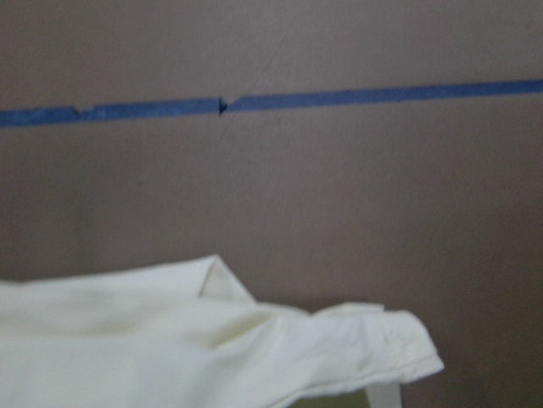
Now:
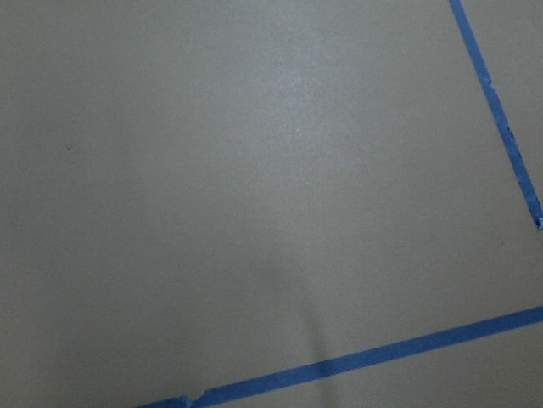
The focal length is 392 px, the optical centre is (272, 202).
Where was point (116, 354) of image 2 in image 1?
[144, 52]
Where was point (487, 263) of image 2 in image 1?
[515, 42]
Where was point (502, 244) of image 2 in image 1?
[527, 31]
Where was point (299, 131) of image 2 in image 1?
out of view
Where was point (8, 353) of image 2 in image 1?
[20, 33]
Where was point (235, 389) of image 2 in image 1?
[272, 100]
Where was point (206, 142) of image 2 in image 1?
out of view
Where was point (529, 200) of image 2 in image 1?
out of view
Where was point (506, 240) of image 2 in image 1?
[531, 29]
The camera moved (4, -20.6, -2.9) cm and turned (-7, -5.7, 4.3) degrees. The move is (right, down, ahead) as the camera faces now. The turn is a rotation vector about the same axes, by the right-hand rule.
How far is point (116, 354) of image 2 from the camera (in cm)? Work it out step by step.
Same point in image 1: (144, 52)
Lens distortion: small
Without the rotation = (144, 52) rotated by (7, 5.7, -4.3) degrees = (167, 9)
Shift in y = 9 − 354 = -345 px
Pixels from centre = 9 − 202 = -193 px
Depth = (focal length × move down − pixels from centre × move ahead) ÷ shift = (392 × (-20.6) − (-193) × (-2.9)) ÷ (-345) = (-8075.2 − 559.7) ÷ (-345) = -8634.9 ÷ (-345) = 25.0 cm
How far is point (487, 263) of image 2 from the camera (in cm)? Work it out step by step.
Same point in image 1: (515, 42)
Lens distortion: small
Without the rotation = (515, 42) rotated by (7, 5.7, -4.3) degrees = (575, -54)
Shift in y = -54 − 263 = -317 px
Pixels from centre = -54 − 202 = -256 px
Depth = (focal length × move down − pixels from centre × move ahead) ÷ shift = (392 × (-20.6) − (-256) × (-2.9)) ÷ (-317) = (-8075.2 − 742.4) ÷ (-317) = -8817.6 ÷ (-317) = 27.8 cm
